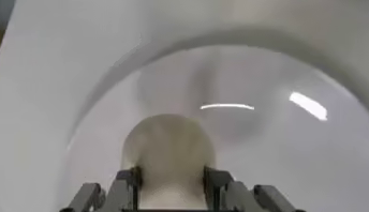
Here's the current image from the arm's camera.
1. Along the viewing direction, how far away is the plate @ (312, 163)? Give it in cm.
33.1 centimetres
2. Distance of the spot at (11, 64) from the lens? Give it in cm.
33.2 centimetres
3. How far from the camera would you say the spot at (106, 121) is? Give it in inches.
12.3 inches
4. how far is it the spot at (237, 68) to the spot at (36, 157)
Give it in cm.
21.0 centimetres
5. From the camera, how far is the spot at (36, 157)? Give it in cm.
33.5 centimetres
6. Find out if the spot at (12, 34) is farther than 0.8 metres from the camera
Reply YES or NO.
NO
